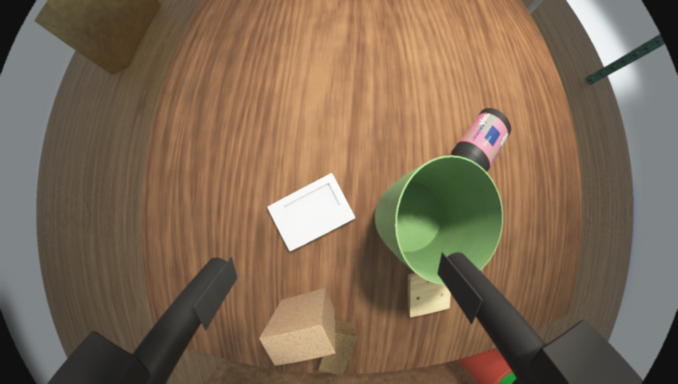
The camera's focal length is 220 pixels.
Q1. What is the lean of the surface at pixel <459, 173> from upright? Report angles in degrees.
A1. 2°

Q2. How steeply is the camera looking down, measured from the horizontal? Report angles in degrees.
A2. 85°

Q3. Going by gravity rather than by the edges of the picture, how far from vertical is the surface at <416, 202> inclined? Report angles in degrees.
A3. 90°

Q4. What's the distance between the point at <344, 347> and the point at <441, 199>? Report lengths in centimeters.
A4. 23 cm

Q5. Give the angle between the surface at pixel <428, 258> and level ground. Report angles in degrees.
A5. 86°

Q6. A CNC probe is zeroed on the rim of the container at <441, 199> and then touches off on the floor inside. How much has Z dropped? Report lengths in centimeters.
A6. 12 cm

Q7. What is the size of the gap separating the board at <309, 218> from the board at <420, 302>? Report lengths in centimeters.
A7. 11 cm

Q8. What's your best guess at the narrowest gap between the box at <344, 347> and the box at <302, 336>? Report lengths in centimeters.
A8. 1 cm

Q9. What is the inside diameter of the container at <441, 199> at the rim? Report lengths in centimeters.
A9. 11 cm

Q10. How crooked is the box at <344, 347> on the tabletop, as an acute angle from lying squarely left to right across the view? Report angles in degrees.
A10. 75°

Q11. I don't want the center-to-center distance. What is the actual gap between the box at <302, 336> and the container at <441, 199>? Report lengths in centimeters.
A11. 9 cm

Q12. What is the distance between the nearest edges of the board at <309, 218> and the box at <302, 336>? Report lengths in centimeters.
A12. 6 cm

